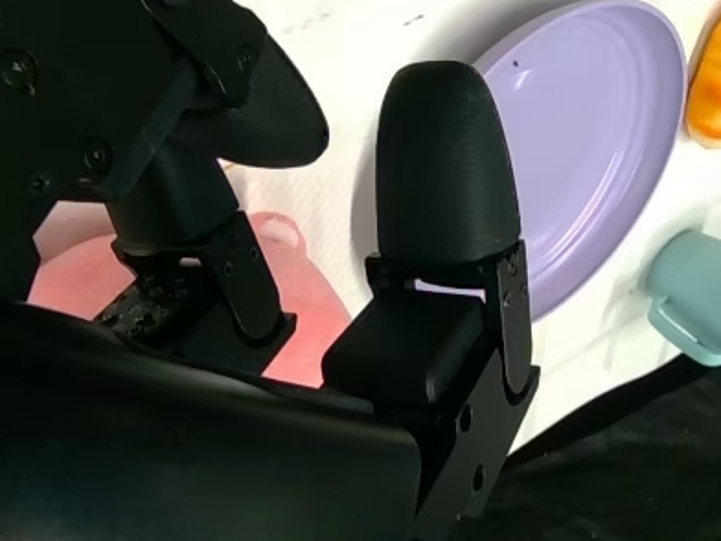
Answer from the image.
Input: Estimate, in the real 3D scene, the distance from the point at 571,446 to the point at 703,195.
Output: 50.9 cm
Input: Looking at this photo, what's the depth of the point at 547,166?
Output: 39.7 cm
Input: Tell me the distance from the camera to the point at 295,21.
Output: 27.1 cm
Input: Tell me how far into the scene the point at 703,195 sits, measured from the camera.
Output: 53.0 cm
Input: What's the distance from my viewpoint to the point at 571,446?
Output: 94.7 cm
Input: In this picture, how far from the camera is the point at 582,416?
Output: 97.6 cm
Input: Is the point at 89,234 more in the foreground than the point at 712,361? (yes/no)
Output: yes
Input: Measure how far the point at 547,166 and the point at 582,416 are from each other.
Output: 66.6 cm
